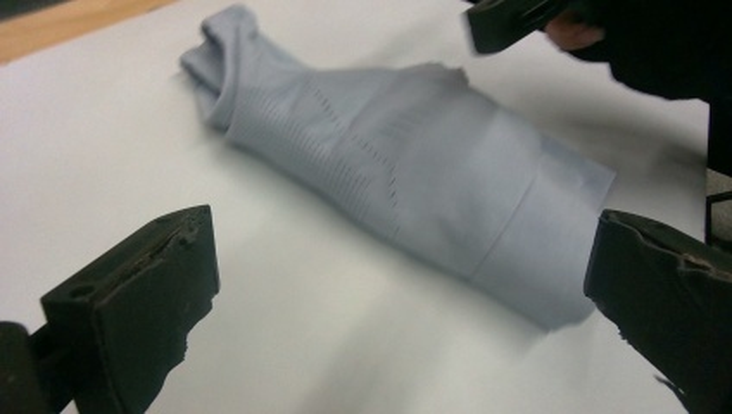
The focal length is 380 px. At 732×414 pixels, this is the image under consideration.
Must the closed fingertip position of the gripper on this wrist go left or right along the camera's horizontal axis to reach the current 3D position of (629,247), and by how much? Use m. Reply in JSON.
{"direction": "right", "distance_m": 0.045}

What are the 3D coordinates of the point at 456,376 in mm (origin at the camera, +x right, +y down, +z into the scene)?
(46, 86, 190)

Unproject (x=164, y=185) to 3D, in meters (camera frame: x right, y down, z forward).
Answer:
(-0.128, -0.014, 0.237)

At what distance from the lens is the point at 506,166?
216 millimetres

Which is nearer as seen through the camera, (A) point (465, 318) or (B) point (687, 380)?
(B) point (687, 380)

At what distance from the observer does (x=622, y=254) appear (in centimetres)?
7.8

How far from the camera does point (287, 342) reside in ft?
0.621

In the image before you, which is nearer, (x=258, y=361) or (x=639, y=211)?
(x=258, y=361)

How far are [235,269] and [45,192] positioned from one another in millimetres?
127

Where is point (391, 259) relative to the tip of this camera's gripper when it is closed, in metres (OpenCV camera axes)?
(0.005, 0.024, 0.113)

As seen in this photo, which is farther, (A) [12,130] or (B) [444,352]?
(A) [12,130]

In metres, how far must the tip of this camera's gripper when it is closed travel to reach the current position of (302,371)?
0.108

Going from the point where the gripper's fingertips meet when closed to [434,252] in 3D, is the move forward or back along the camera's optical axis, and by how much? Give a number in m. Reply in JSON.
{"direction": "forward", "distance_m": 0.099}

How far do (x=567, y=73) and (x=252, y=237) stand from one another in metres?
0.360

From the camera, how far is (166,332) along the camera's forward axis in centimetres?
6.9

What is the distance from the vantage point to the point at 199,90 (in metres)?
0.291

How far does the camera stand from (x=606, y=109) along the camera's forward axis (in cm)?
35.9

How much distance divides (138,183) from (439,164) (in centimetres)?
18.7

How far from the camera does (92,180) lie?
23.2 cm

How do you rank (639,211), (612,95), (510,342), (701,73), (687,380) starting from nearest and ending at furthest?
(687,380) < (510,342) < (701,73) < (639,211) < (612,95)

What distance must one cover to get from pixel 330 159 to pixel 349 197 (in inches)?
1.01

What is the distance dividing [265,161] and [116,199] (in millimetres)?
92

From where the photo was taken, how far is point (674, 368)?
0.068m

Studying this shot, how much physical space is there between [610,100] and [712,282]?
0.377m

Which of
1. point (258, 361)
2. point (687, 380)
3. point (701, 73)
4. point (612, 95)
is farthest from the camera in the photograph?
point (612, 95)

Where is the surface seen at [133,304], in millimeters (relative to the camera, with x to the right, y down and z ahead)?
(-38, 16, 61)

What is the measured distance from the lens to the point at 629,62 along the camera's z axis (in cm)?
24.6
